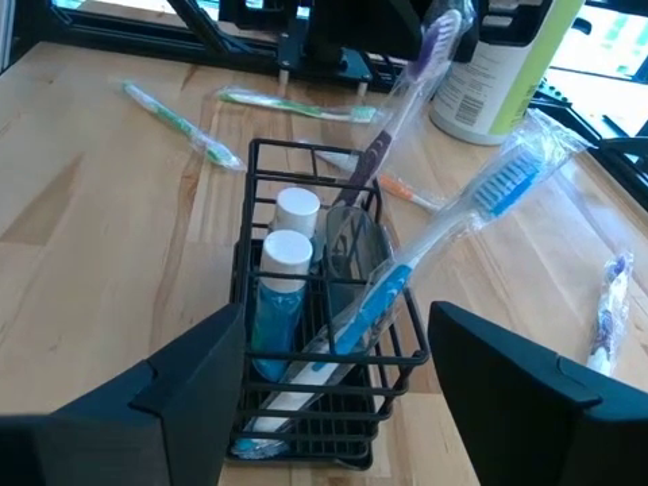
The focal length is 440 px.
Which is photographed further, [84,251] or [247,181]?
[84,251]

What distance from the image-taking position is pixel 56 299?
0.888 ft

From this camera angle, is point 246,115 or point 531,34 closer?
point 531,34

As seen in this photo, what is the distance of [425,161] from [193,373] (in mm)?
468

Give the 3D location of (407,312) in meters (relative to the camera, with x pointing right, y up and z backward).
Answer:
(0.061, -0.051, -0.327)

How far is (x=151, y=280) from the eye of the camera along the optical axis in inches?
11.78

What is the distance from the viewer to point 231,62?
576 millimetres

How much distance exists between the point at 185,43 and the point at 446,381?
1.947ft

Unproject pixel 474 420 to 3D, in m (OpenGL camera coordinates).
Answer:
(0.029, -0.034, -0.086)

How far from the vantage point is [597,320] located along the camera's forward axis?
14.23 inches

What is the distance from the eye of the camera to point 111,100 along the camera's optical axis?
0.460 meters

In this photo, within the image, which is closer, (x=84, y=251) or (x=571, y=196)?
(x=84, y=251)

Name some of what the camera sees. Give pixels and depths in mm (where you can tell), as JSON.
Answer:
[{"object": "wrapped blue toothbrush", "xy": [456, 216], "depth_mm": 171}, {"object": "wrapped purple toothbrush", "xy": [393, 111]}]

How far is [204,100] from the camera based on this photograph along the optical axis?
0.502 metres

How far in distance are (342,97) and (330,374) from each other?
1.539 feet

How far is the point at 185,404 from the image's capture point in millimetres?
64

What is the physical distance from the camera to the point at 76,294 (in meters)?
0.277

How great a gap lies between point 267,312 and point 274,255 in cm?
2.9
